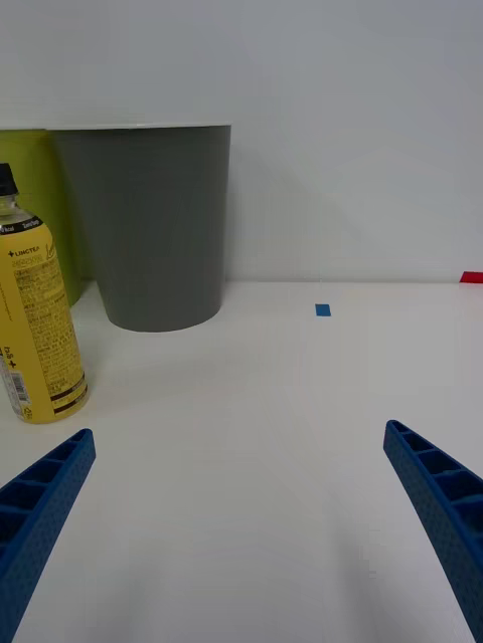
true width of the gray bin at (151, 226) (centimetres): 17
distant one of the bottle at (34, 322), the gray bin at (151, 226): gray bin
